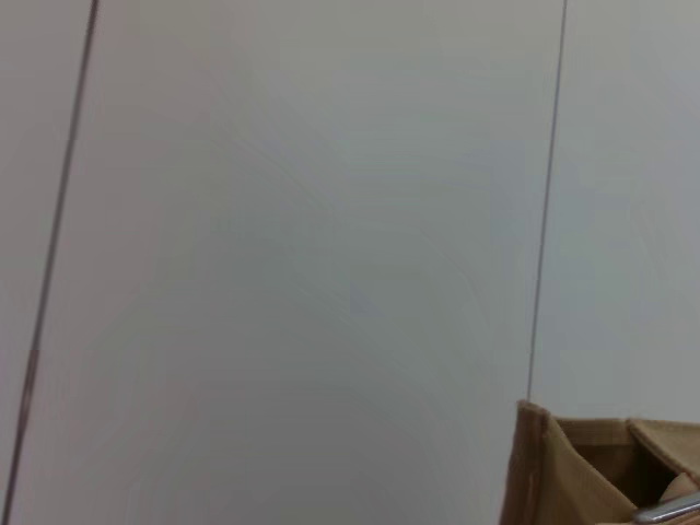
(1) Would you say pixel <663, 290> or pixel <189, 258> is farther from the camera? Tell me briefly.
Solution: Probably pixel <663, 290>.
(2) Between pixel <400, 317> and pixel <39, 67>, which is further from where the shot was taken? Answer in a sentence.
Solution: That's pixel <400, 317>.
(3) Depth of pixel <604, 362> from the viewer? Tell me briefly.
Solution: Roughly 0.637 m.
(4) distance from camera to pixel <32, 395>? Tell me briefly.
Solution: Somewhere near 0.370 m.
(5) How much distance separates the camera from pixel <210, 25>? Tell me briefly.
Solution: 0.406 m.
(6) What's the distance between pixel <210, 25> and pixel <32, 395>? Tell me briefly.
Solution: Estimated: 0.238 m.
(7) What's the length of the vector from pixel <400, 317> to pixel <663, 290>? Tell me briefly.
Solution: Just about 0.359 m.
